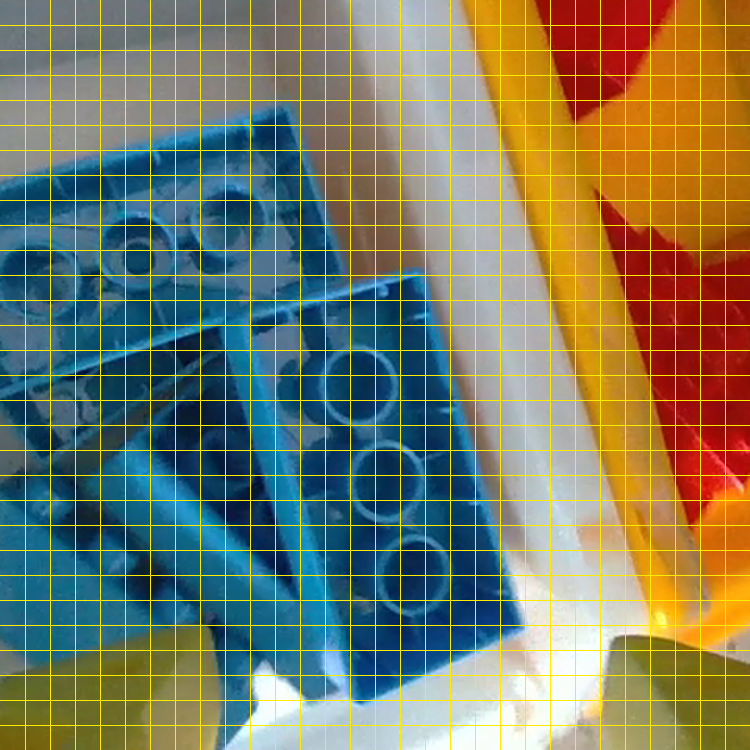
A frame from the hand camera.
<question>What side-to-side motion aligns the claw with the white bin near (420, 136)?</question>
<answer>0.1 centimetres to the right</answer>
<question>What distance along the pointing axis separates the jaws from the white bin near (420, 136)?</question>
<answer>5.4 centimetres</answer>
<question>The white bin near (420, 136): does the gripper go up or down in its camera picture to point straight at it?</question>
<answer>up</answer>
